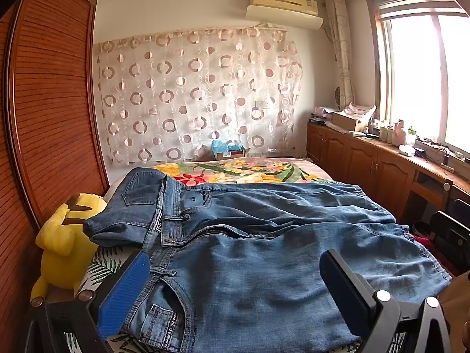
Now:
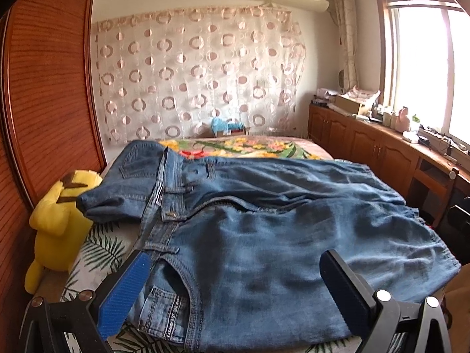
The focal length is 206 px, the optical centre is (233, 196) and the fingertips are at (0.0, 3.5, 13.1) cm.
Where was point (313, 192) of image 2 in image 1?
[302, 217]
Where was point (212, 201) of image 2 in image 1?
[206, 228]
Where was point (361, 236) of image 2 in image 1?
[347, 257]
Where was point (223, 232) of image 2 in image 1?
[215, 257]
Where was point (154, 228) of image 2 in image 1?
[154, 253]
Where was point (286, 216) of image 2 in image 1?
[274, 241]
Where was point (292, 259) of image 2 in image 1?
[277, 281]
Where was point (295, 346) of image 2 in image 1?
out of view
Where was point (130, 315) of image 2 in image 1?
[132, 327]
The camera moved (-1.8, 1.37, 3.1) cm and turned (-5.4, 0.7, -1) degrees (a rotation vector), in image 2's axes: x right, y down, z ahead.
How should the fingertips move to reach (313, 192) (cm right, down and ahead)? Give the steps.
Same point in image 1: (302, 217)
Lens distortion: too large to triangulate
Depth ~ 33.9 cm
Right of the camera ~ 13.9 cm
Down from the camera ~ -0.6 cm
Offset = (right, down, depth) - fingertips = (13.9, -0.6, 33.9) - (0.0, 3.5, 13.1) = (13.9, -4.1, 20.8) cm
Between the fingers? no
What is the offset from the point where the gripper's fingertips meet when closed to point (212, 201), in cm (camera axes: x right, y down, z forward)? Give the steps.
Same point in image 1: (206, 228)
Lens distortion: small
Without the rotation = (206, 228) rotated by (5.4, -0.7, 1) degrees = (203, 208)
Disparity in x = 203 - 212 = -9 px, too small to triangulate
Depth ~ 32.1 cm
Right of the camera = (x - centre x) * depth / focal length = (212 - 233) * 32.1 / 206 = -3.3 cm
Down from the camera = (y - centre y) * depth / focal length = (201 - 196) * 32.1 / 206 = 0.8 cm
Offset = (right, down, depth) - fingertips = (-3.3, 0.8, 32.1) - (0.0, 3.5, 13.1) = (-3.3, -2.7, 19.0) cm
Between the fingers? no
